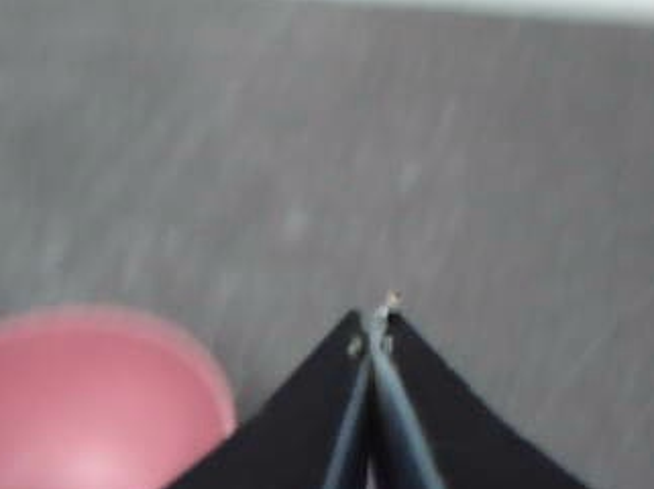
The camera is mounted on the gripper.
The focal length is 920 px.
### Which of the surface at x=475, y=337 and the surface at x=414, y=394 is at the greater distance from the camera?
The surface at x=475, y=337.

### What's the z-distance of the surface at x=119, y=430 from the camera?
423 mm.

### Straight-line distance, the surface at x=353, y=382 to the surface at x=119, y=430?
336 mm.

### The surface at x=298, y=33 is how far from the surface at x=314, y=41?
19 mm.

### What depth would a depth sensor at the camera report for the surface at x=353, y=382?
107 mm.

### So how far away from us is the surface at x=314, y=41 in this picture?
759 mm.

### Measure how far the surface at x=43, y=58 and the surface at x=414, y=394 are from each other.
703 mm.

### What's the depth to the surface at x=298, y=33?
769 mm.

